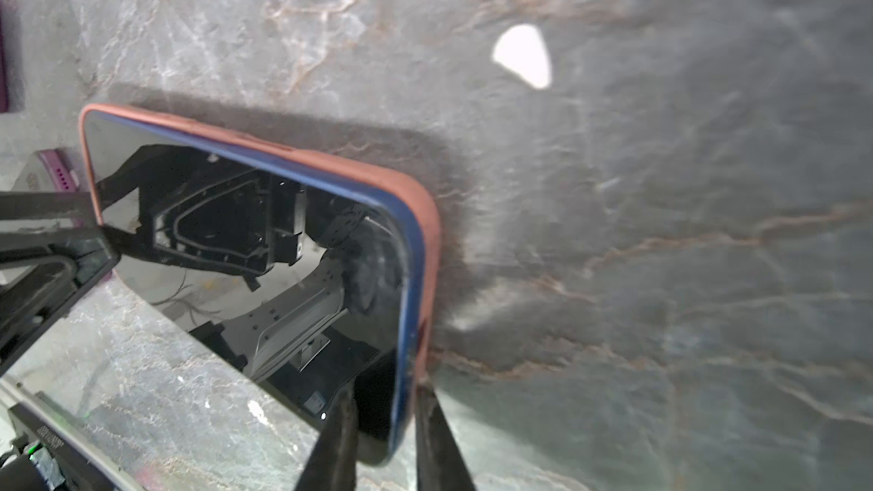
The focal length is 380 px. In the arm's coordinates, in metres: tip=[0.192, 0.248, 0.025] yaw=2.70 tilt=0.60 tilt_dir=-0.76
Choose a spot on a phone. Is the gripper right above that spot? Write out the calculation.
Phone: pixel (280, 245)
Going straight down, the gripper lands at: (381, 414)
Offset right in the image ≈ -0.031 m
Offset up in the image ≈ 0.036 m
Image right, in the arm's axes = (cos(yaw), sin(yaw)) = (cos(2.70), sin(2.70)) = (-0.904, 0.427)
Image up, in the arm's axes = (-sin(yaw), cos(yaw)) = (-0.427, -0.904)
Move = offset right * image right + offset up * image up = -0.031 * (-0.904, 0.427) + 0.036 * (-0.427, -0.904) = (0.013, -0.046) m
Goal = tip + move = (0.192, 0.248) + (0.013, -0.046) = (0.205, 0.202) m
Length of the move = sqrt(0.013^2 + (-0.046)^2) = 0.048 m
Lined up (within 0.02 m)? 0.048 >= 0.02, so no
